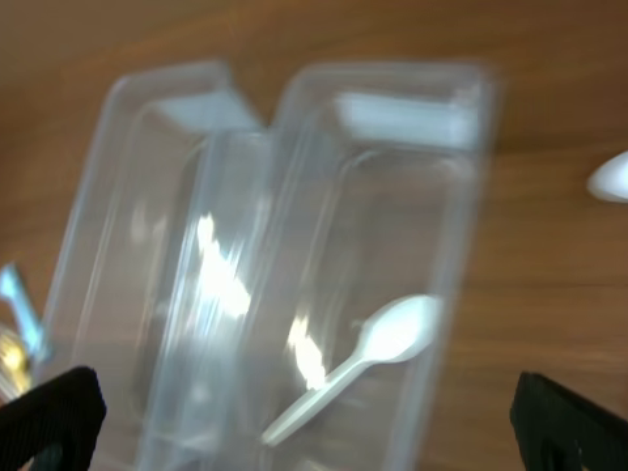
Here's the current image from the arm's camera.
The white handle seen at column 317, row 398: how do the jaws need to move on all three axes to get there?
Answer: 0.7 centimeters right, 18.2 centimeters down, 17.5 centimeters forward
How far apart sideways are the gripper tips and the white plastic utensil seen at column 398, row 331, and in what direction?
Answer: 6.7 centimeters right
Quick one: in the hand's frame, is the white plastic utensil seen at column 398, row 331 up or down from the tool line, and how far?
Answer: 12.4 centimeters down
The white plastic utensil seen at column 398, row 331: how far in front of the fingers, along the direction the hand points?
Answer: approximately 18.3 centimeters
